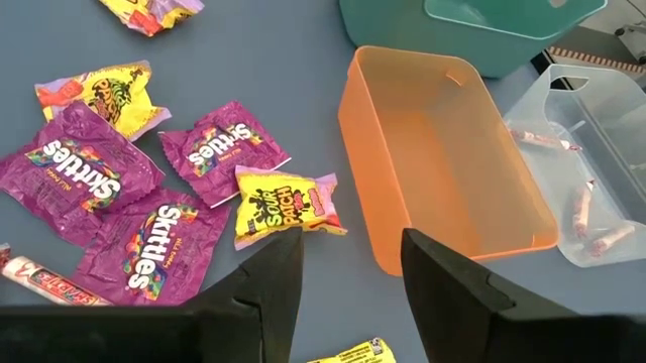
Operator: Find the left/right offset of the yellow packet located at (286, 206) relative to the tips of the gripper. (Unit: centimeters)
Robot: Left by 4 cm.
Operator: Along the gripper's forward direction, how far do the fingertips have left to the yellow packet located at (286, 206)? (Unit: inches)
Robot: 4 in.
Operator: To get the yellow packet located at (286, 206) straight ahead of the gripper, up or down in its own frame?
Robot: Down.
